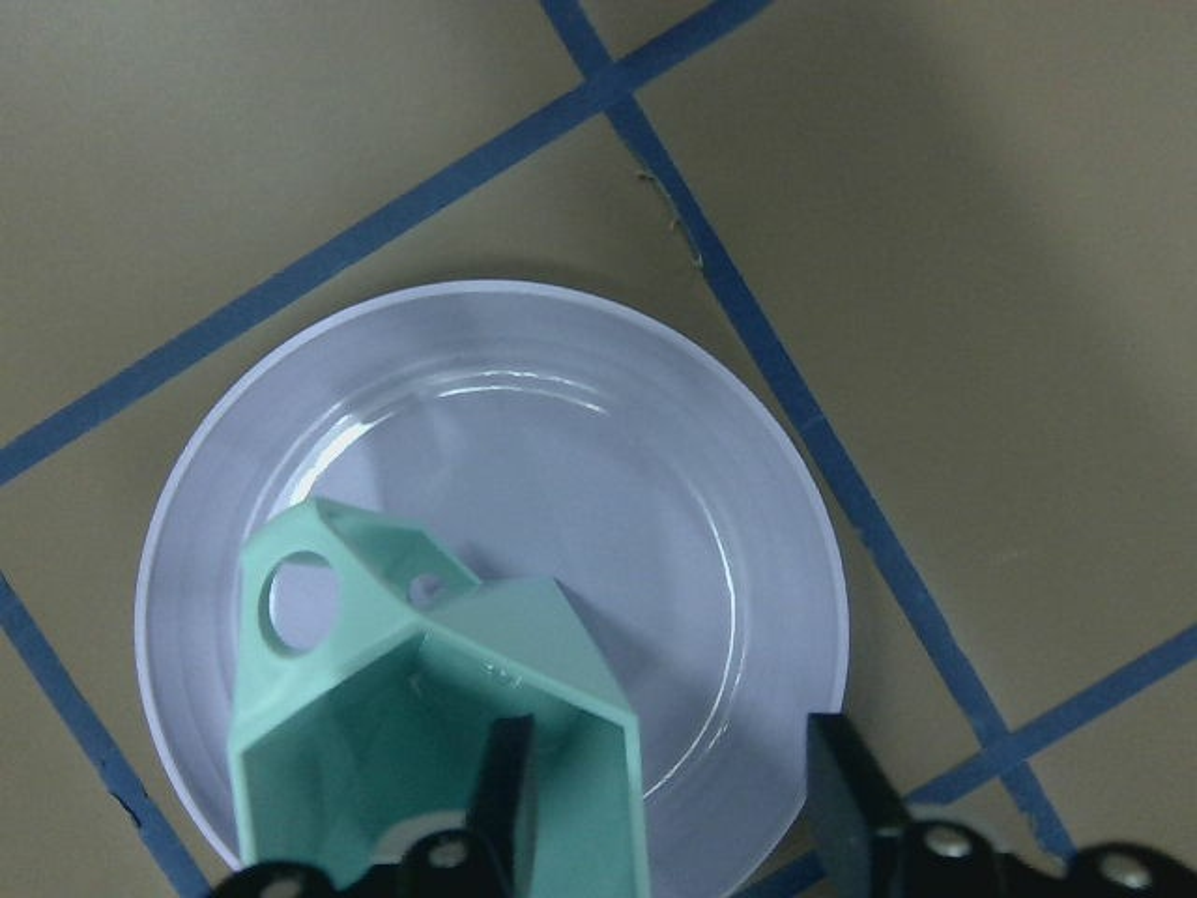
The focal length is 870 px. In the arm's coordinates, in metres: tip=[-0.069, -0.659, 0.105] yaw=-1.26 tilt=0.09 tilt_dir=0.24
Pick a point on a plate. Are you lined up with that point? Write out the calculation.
Plate: at (537, 421)
Where the gripper would land: (645, 633)
Offset right in the image ≈ -0.031 m
Offset up in the image ≈ 0.066 m
Image right, in the arm's axes = (cos(yaw), sin(yaw)) = (cos(-1.26), sin(-1.26)) = (0.306, -0.952)
Image up, in the arm's axes = (-sin(yaw), cos(yaw)) = (0.952, 0.306)
Move = offset right · image right + offset up · image up = -0.031 · (0.306, -0.952) + 0.066 · (0.952, 0.306) = (0.053, 0.050) m
New position = tip + move = (-0.069, -0.659) + (0.053, 0.050) = (-0.016, -0.609) m
Length of the move = √(0.053² + 0.050²) = 0.073 m
Lined up (within 0.02 m)? 0.073 ≥ 0.02, so no
